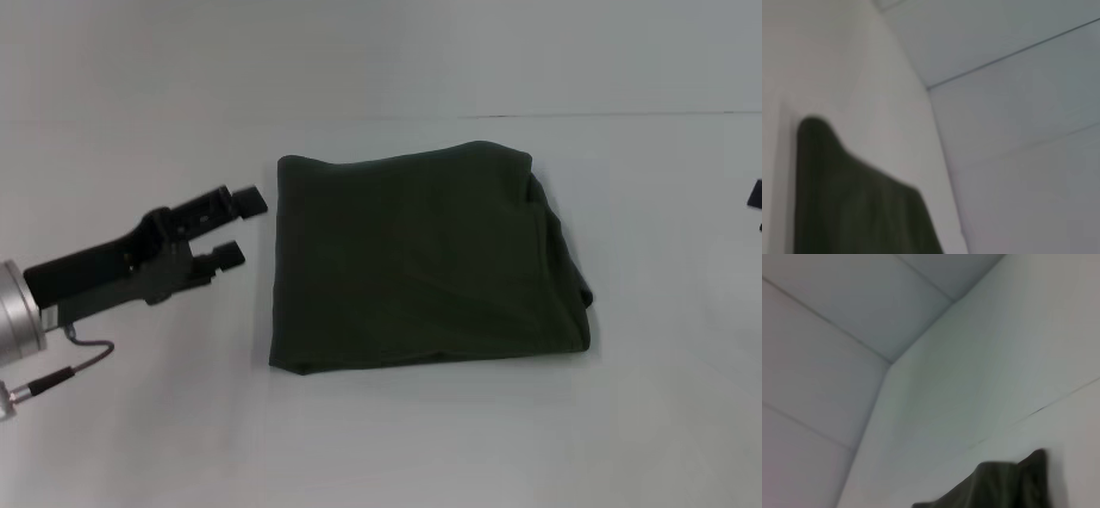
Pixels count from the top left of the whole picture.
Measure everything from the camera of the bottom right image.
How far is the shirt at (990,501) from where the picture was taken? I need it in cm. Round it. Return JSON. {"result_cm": 41}
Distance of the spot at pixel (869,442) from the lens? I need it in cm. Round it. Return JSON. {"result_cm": 105}
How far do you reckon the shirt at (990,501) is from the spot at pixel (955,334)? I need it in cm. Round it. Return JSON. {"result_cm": 60}
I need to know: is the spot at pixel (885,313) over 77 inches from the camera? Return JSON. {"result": false}
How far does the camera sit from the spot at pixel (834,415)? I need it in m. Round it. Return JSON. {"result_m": 1.13}
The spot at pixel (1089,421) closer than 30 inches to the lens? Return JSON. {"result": true}
